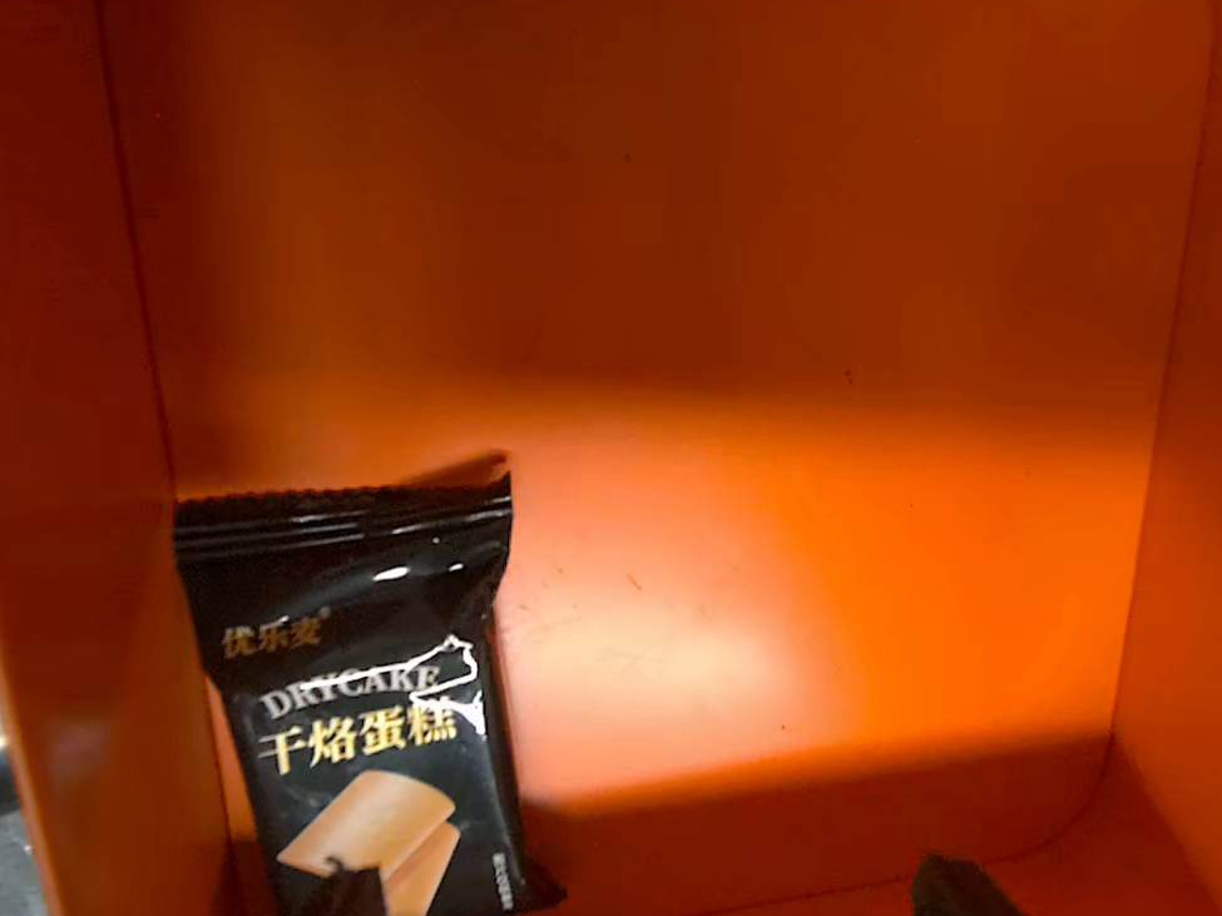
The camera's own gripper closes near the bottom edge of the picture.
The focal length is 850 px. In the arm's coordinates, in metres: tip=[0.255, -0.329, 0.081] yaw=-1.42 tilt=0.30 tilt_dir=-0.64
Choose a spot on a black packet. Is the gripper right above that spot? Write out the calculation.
Black packet: pixel (340, 587)
Going straight down, the gripper lands at: (577, 623)
Offset right in the picture ≈ -0.039 m
Offset up in the picture ≈ 0.016 m
Picture right, in the arm's axes = (cos(yaw), sin(yaw)) = (cos(-1.42), sin(-1.42)) = (0.150, -0.989)
Picture up, in the arm's axes = (-sin(yaw), cos(yaw)) = (0.989, 0.150)
Move = offset right * picture right + offset up * picture up = -0.039 * (0.150, -0.989) + 0.016 * (0.989, 0.150) = (0.010, 0.041) m
Goal = tip + move = (0.255, -0.329) + (0.010, 0.041) = (0.265, -0.288) m
Length of the move = sqrt(0.010^2 + 0.041^2) = 0.042 m
Lined up (within 0.02 m)? 0.042 >= 0.02, so no
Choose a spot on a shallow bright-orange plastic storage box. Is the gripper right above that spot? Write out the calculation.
Shallow bright-orange plastic storage box: pixel (866, 112)
Going straight down, the gripper lands at: (577, 623)
Offset right in the picture ≈ 0.052 m
Offset up in the picture ≈ 0.085 m
Picture right, in the arm's axes = (cos(yaw), sin(yaw)) = (cos(-1.42), sin(-1.42)) = (0.150, -0.989)
Picture up, in the arm's axes = (-sin(yaw), cos(yaw)) = (0.989, 0.150)
Move = offset right * picture right + offset up * picture up = 0.052 * (0.150, -0.989) + 0.085 * (0.989, 0.150) = (0.092, -0.039) m
Goal = tip + move = (0.255, -0.329) + (0.092, -0.039) = (0.347, -0.368) m
Length of the move = sqrt(0.092^2 + (-0.039)^2) = 0.100 m
Lined up (within 0.02 m)? 0.100 >= 0.02, so no
